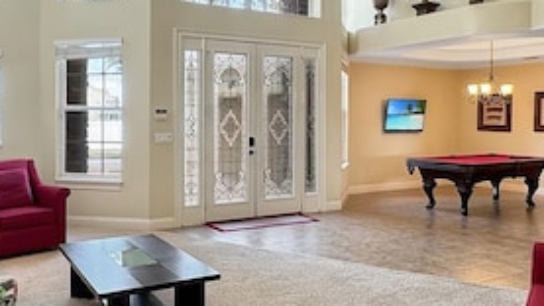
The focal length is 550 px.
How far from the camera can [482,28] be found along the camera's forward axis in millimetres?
6289

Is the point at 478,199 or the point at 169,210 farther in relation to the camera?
the point at 478,199

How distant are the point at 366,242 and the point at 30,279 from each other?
319 centimetres

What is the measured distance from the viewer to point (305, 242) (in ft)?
18.8

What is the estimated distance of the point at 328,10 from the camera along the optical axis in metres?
7.28

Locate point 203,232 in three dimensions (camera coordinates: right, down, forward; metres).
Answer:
(-0.76, 0.86, 6.10)

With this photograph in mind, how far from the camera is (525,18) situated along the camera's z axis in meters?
6.20

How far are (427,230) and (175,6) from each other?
3853 millimetres

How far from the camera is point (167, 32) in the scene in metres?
6.16

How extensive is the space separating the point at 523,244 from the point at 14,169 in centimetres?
522

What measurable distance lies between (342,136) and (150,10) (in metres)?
3.40

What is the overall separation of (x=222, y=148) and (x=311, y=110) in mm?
1355

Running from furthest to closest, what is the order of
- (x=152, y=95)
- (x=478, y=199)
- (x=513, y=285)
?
(x=478, y=199) > (x=152, y=95) > (x=513, y=285)

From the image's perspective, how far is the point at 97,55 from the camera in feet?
20.7

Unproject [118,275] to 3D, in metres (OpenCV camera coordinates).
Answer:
(-0.93, 0.73, 3.34)

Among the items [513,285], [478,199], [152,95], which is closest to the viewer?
[513,285]

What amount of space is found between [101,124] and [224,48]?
68.0 inches

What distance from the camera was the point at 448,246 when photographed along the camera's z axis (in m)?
5.63

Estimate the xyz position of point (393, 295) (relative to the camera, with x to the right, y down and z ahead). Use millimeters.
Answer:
(878, 1020, 4091)

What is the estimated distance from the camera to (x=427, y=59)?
361 inches

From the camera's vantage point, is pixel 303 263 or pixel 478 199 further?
pixel 478 199

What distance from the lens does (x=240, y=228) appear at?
6.31 m
